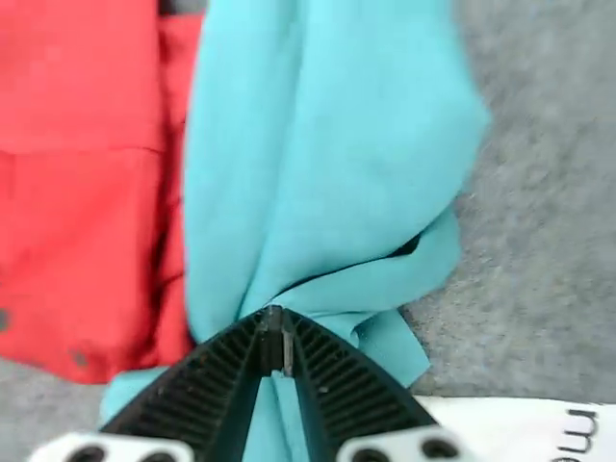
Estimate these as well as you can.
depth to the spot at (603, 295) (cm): 18.5
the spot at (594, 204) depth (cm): 17.8
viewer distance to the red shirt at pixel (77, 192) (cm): 17.7
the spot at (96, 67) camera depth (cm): 17.2
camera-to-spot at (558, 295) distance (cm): 18.6
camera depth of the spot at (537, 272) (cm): 18.4
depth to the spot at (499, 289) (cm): 18.6
